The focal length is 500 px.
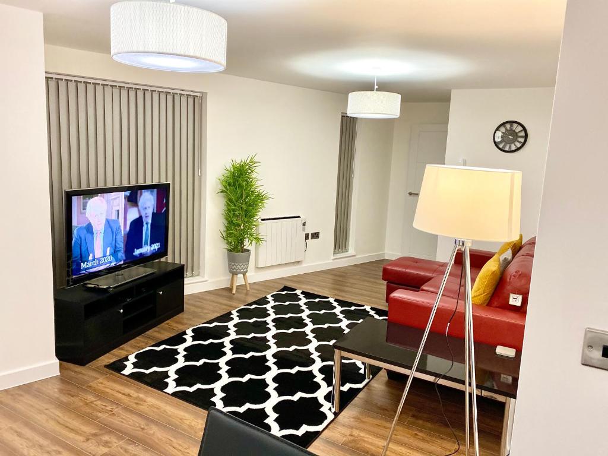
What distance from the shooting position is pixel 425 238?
311 inches

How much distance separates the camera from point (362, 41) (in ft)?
11.8

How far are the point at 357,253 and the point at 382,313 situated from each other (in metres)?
2.55

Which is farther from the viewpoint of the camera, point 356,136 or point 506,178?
point 356,136

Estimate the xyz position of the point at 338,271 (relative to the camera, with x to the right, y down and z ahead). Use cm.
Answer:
(49, 62, 722)

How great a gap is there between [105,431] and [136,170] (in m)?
2.81

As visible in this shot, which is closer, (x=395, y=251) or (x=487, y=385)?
(x=487, y=385)

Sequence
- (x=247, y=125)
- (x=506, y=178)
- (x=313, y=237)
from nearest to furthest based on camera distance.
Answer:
(x=506, y=178)
(x=247, y=125)
(x=313, y=237)

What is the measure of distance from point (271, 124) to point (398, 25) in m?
3.33

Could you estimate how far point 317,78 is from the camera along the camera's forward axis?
221 inches

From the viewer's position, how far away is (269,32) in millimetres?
3453

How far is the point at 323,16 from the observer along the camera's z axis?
298 centimetres

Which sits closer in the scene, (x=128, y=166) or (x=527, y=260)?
(x=527, y=260)

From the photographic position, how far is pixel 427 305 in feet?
11.0

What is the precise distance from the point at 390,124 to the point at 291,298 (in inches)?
146

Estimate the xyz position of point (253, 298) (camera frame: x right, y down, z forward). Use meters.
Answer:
(-0.57, 0.79, 5.65)

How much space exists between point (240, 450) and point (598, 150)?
4.06ft

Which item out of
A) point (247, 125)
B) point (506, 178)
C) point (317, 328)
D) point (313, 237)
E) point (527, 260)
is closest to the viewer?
point (506, 178)

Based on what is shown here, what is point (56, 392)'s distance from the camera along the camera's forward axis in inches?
132

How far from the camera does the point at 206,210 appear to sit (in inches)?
224

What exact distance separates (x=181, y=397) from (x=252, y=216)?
2647 millimetres

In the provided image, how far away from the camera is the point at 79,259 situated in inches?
154

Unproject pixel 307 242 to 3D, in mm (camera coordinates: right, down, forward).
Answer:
(45, 202, 6984)
